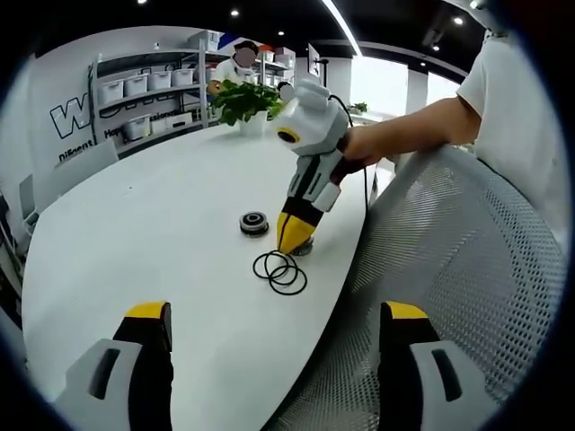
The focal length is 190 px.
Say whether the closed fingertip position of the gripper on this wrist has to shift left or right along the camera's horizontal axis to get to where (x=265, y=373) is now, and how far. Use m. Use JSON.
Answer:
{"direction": "left", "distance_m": 0.021}

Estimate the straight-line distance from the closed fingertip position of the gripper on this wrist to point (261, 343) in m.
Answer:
0.076

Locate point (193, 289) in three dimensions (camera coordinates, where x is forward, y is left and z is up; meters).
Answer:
(0.198, 0.109, -0.083)

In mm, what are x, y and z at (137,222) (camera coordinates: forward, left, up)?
(296, 295, -3)

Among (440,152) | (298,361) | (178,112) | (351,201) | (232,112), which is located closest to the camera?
(298,361)

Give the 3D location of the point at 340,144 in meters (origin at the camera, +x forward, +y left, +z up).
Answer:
(0.206, -0.065, 0.091)

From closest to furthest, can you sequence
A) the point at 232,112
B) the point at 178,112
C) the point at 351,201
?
1. the point at 351,201
2. the point at 232,112
3. the point at 178,112

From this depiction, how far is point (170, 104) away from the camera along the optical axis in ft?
6.671

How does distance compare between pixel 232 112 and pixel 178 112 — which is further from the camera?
pixel 178 112

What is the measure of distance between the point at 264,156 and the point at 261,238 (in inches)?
15.37

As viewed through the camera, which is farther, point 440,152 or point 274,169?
point 274,169

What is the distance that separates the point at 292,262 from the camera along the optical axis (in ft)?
0.794

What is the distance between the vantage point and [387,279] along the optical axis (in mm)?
186

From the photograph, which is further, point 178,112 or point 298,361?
point 178,112

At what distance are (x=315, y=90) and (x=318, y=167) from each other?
0.293 feet

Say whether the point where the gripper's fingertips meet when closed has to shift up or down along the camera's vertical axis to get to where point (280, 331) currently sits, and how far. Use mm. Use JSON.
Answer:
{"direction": "down", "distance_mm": 52}

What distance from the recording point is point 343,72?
4044 millimetres

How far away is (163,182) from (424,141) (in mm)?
591

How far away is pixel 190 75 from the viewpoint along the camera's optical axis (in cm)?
162.8

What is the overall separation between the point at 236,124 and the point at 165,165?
0.852 m

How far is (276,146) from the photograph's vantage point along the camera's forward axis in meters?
0.696

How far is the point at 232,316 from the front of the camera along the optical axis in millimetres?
176

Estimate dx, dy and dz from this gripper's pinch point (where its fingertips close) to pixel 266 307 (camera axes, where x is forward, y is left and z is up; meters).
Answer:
(0.072, 0.023, -0.035)

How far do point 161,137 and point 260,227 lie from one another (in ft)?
8.805

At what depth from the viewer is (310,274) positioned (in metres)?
0.227

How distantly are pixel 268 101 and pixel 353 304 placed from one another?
2.839ft

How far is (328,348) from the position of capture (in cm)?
15.8
